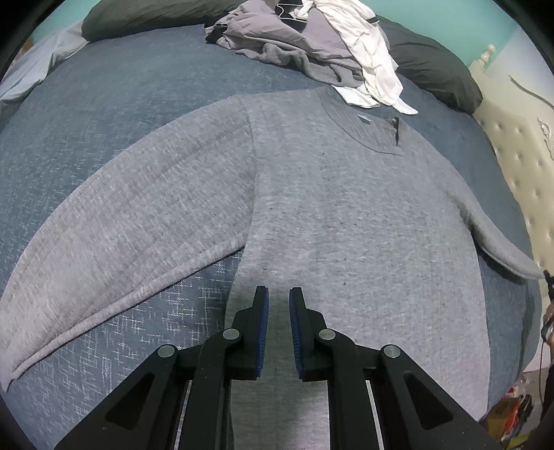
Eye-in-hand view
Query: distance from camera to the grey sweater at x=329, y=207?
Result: approx. 223 millimetres
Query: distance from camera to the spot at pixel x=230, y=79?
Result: approx. 296 millimetres
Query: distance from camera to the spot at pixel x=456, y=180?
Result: approx. 314 millimetres
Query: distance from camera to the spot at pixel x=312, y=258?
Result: approx. 199 millimetres
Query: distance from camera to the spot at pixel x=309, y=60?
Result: approx. 370 millimetres
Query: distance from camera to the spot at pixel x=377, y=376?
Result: approx. 63 millimetres
